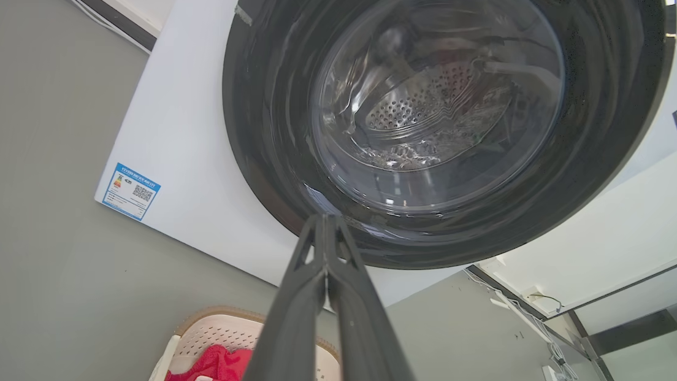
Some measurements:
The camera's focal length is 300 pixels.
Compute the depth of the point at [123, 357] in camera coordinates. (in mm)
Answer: 385 mm.
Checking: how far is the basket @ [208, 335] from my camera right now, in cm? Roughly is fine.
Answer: 40 cm.
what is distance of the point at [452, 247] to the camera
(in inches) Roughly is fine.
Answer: 18 in.
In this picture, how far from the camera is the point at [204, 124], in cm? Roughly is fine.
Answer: 36 cm.
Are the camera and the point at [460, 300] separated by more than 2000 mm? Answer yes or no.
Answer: No.
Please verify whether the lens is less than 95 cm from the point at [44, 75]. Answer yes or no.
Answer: Yes.
